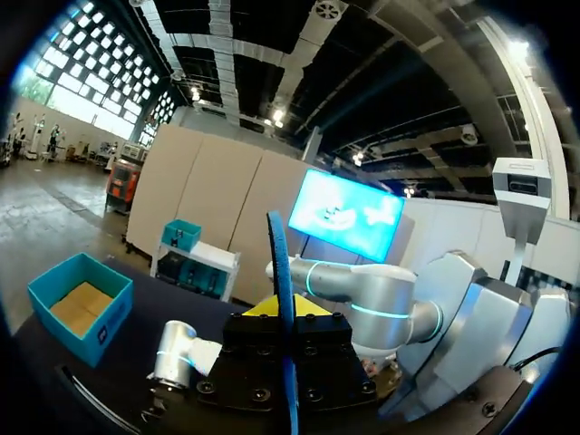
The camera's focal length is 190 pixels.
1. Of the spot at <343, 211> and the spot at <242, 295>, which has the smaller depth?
the spot at <343, 211>
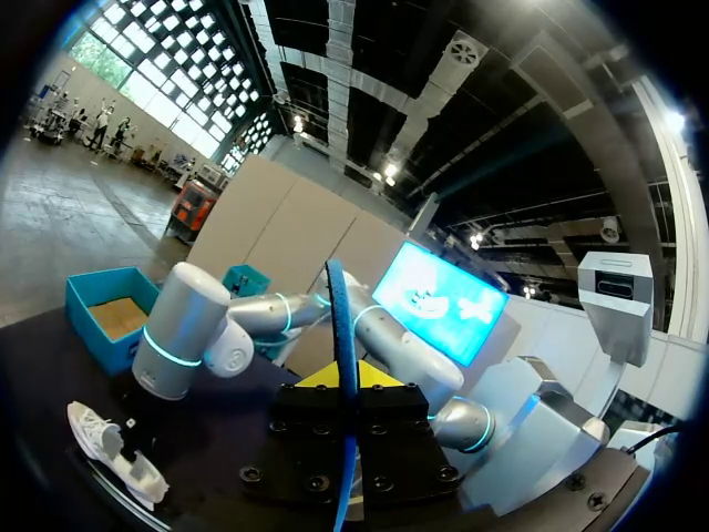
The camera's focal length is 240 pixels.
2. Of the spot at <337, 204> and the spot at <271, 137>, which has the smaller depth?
the spot at <337, 204>
